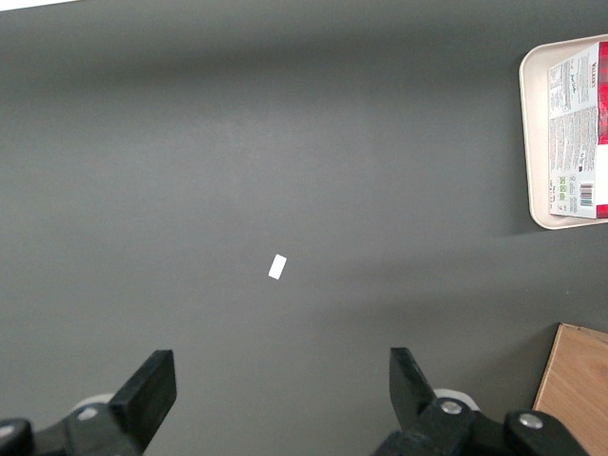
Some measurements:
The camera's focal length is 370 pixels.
The point at [295, 186] and the point at [292, 200]: distance (cm)? Leave out the unit.
Answer:
2.3
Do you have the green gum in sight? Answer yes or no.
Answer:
no
What's the depth to the point at [192, 275] (cm)? Leave out the unit.
Answer:
58.6
